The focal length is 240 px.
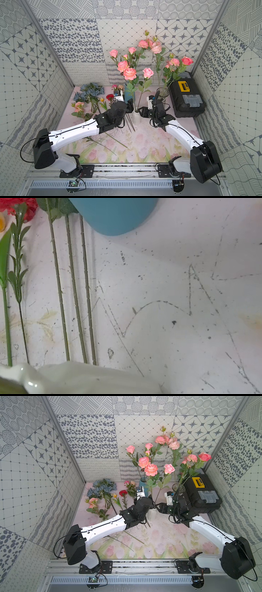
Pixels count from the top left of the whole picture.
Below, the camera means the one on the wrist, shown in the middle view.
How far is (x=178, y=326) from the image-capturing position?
0.860 feet

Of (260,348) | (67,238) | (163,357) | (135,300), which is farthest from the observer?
(67,238)

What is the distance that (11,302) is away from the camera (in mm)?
357

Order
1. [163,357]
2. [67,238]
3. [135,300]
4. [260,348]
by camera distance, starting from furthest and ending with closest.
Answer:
[67,238], [135,300], [163,357], [260,348]

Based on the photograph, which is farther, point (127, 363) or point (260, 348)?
point (127, 363)

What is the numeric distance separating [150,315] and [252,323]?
88 millimetres

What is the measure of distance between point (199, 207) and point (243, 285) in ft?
0.308

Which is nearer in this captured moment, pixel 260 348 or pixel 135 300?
pixel 260 348

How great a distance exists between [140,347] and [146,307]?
41mm

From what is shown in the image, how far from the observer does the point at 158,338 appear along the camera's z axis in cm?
26.6

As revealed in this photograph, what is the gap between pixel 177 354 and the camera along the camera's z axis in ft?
0.839

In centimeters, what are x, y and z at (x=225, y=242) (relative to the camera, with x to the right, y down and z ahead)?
(8.9, -5.0, 27.1)

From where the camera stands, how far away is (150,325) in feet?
0.893

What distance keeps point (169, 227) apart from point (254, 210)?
78 millimetres

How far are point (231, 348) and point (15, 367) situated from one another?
0.648 feet

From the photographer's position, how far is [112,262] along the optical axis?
31.1 centimetres

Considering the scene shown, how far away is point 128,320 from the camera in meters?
0.282

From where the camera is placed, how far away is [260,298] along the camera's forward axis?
247mm

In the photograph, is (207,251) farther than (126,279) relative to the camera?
No

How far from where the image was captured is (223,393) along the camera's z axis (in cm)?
23.5

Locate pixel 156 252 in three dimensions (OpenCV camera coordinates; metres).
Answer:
(0.026, -0.047, 0.294)

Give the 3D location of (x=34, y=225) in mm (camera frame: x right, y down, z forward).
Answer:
(-166, -114, 387)
